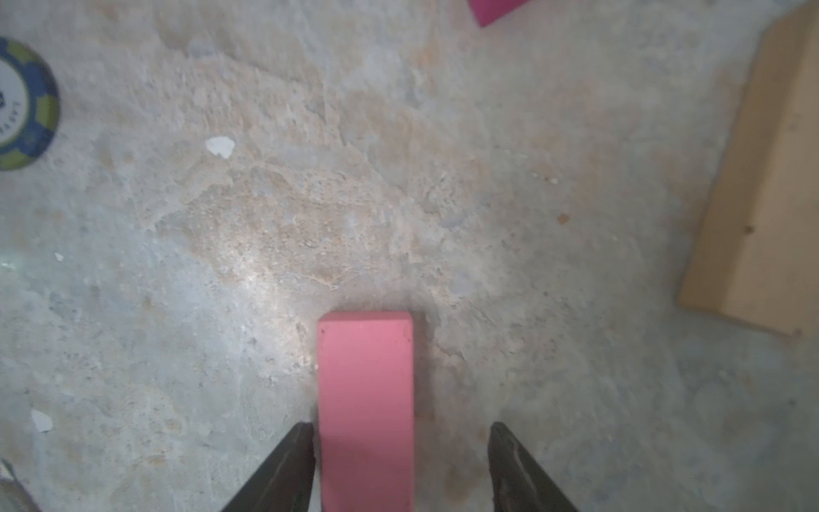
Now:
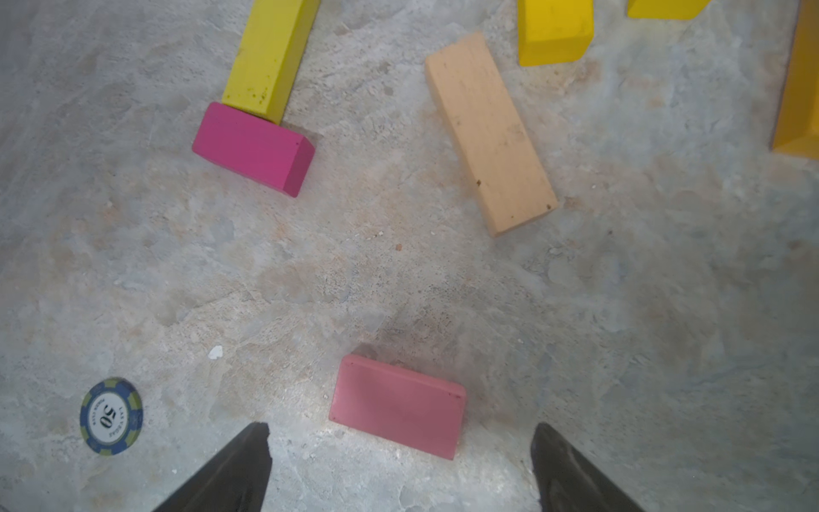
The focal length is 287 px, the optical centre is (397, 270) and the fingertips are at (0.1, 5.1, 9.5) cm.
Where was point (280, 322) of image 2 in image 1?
[342, 182]
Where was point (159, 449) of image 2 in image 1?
[51, 211]
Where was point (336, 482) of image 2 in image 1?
[284, 430]
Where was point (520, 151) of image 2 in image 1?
out of view
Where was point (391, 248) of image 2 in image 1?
[552, 213]
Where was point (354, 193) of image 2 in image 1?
[561, 96]
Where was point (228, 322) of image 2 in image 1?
[266, 119]
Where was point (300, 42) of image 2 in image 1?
out of view
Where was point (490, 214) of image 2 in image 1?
[729, 283]
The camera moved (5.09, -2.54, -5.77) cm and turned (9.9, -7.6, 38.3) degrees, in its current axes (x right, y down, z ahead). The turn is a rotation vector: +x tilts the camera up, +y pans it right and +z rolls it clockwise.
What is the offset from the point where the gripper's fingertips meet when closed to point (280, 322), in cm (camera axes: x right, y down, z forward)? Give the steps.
Same point in image 1: (342, 182)
Lens distortion: small
Corrected for the turn = (342, 182) rotated by (-9.9, 7.6, -38.3) degrees = (354, 270)
Parallax in x = 354 − 280 = 74 px
Pixels from centre = 354 − 397 = -43 px
Depth = (focal length × move right − pixels from centre × move ahead) / parallax = (287 × 5.09 − (-43) × (-5.77)) / 74 = (1460.83 − 248.11) / 74 = 1212.72 / 74 = 16.4 cm
Right of the camera ≈ -6.6 cm
Down from the camera ≈ 2.8 cm
From the fingertips = (right, down, depth) − fingertips = (-6.6, 2.8, 16.4) − (0.1, 5.1, 9.5) = (-6.7, -2.3, 6.9) cm
If I closed now, would that point be between the fingertips? no
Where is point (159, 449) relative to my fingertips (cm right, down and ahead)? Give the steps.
Same point in image 1: (51, 211)
Lens distortion: small
Corrected for the turn = (51, 211) rotated by (-9.9, 7.6, -38.3) degrees = (166, 456)
Parallax in x = 166 − 159 = 7 px, too small to triangulate
Depth by eye ≈ 16.6 cm
Right of the camera ≈ -13.7 cm
Down from the camera ≈ 9.7 cm
From the fingertips = (right, down, depth) − fingertips = (-13.7, 9.7, 16.6) − (0.1, 5.1, 9.5) = (-13.8, 4.6, 7.1) cm
If I closed now, would that point be between the fingertips? no
